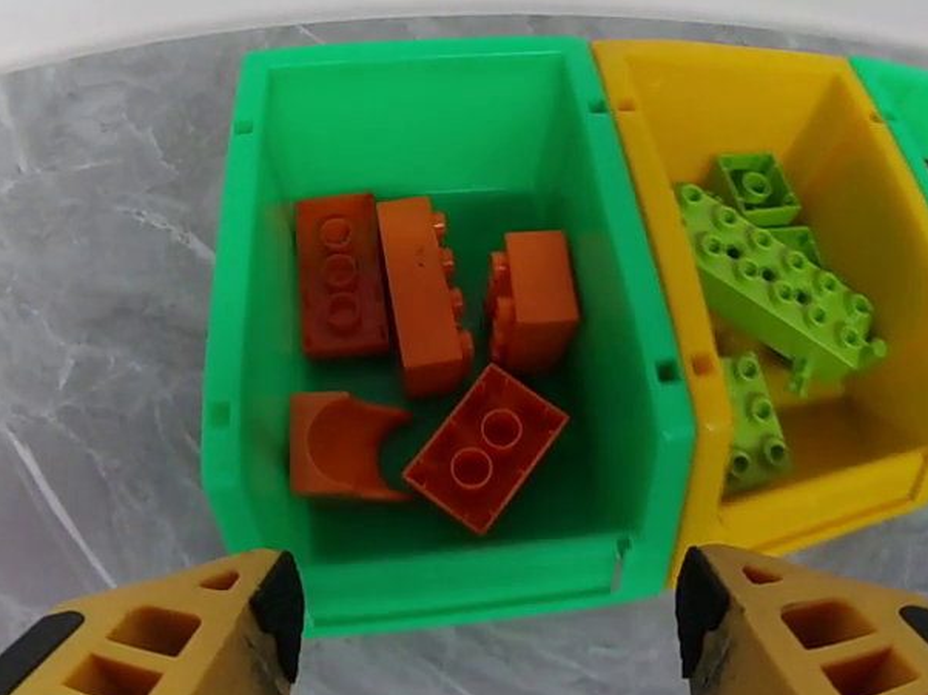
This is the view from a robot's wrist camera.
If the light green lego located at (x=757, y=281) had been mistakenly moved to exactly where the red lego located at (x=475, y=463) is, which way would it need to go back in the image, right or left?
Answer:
right
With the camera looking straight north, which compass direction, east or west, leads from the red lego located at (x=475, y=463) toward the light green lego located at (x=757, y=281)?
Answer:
east
